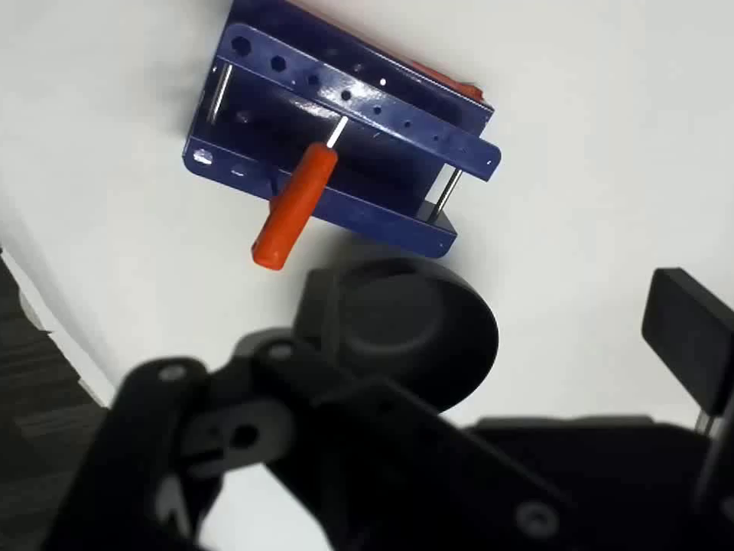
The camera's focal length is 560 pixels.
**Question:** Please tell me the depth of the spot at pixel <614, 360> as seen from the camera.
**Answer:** 561 millimeters

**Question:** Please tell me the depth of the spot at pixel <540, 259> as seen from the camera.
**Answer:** 475 millimeters

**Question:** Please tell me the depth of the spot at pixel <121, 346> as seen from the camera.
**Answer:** 464 millimeters

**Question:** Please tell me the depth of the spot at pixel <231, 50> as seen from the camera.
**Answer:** 297 millimeters

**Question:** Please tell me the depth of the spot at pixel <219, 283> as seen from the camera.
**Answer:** 448 millimeters

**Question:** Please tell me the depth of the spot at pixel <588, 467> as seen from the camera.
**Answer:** 82 millimeters

